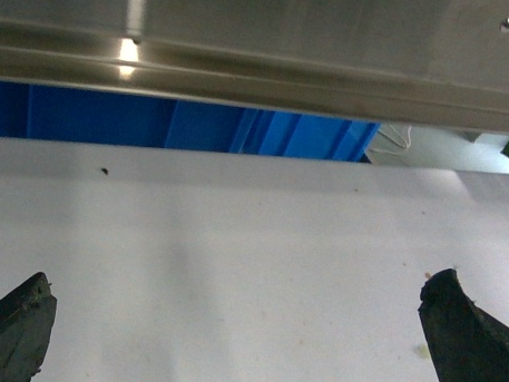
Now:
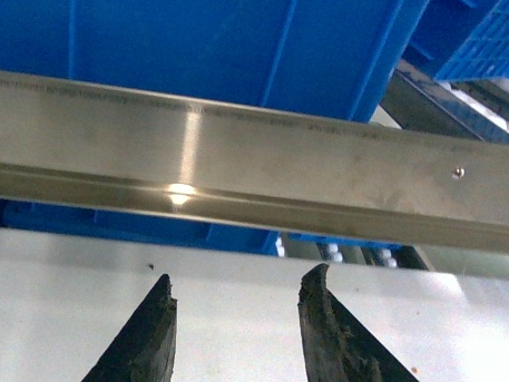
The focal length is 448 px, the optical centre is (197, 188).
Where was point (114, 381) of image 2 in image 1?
on the gripper
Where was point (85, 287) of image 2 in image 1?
[16, 202]
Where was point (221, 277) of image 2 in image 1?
[194, 182]
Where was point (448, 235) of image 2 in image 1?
[474, 113]
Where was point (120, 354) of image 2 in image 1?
on the gripper
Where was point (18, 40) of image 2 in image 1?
out of view
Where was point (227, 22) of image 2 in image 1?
out of view
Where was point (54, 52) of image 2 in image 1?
out of view
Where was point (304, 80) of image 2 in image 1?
out of view
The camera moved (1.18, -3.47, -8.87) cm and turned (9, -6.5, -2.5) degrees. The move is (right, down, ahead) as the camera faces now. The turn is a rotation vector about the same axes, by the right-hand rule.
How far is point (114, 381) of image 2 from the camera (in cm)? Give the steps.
Same point in image 1: it moves with the camera, so can't triangulate
Depth ≈ 6.8 cm
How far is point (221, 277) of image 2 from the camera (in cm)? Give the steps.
Same point in image 1: (194, 182)
Lens distortion: small
Corrected for the turn = (194, 182) rotated by (-9, 6.5, 2.5) degrees = (244, 254)
Disparity in x = 244 - 221 = 23 px
Pixels from centre = 244 - 197 = 47 px
Depth = (focal length · move right - pixels from centre · move ahead) / disparity = (448 · 1.18 - 47 · (-8.87)) / 23 = (528.64 - (-416.89)) / 23 = 945.53 / 23 = 41.1 cm
